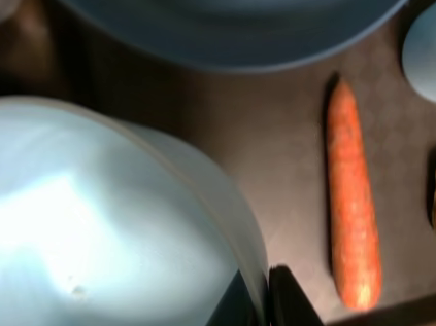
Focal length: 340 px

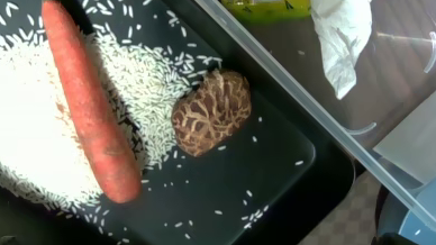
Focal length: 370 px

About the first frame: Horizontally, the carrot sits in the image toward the right.
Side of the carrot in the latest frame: left.
